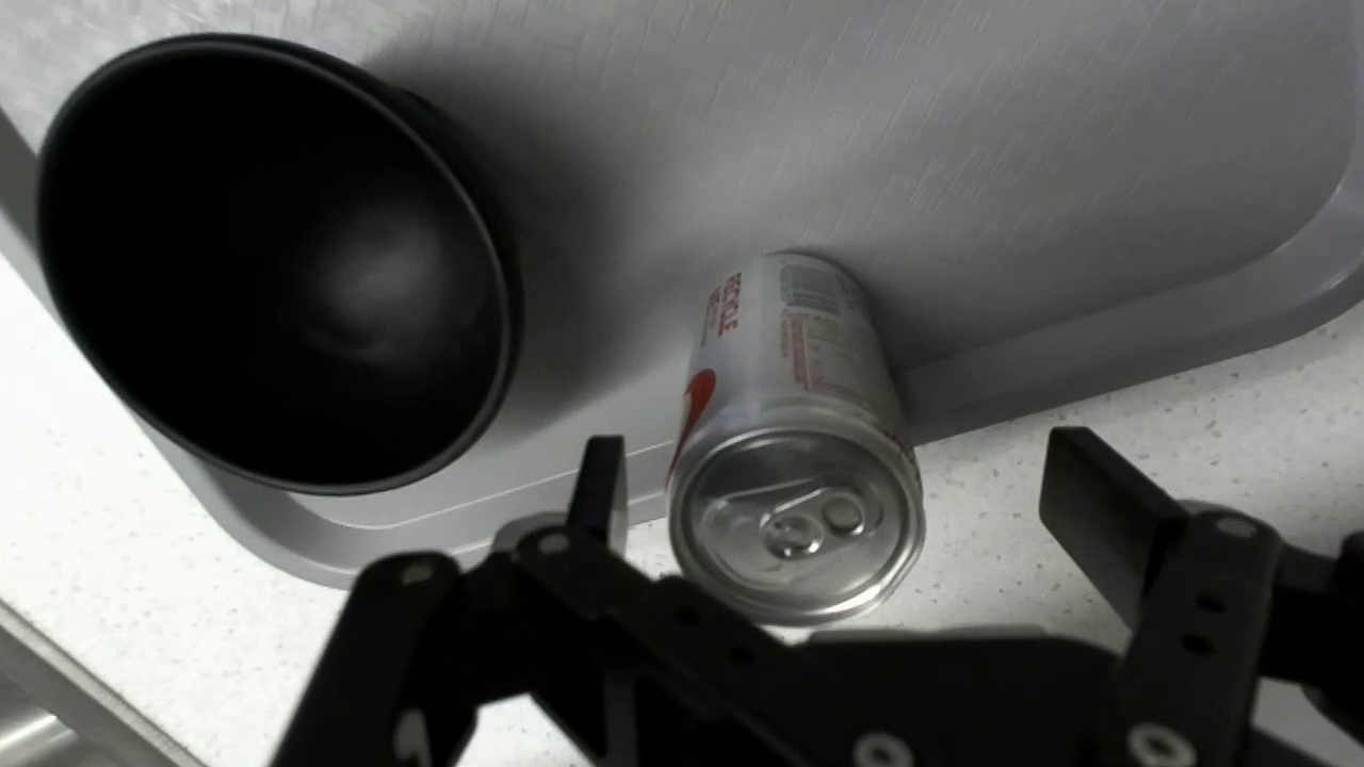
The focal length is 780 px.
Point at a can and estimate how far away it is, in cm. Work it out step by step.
Location: (793, 472)
Endpoints: (677, 446), (906, 431)
Size in the image = sqrt((906 - 677)^2 + (446 - 431)^2) = 229 px
Actual size: about 4.9 cm
Depth = focal length * actual size / size in the image = 780 * 4.9 / 229 = 16.7 cm
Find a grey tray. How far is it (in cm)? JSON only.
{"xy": [1068, 166], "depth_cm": 22.9}
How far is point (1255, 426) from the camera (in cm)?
26.6
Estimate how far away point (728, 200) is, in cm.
24.0
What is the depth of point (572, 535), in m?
0.113
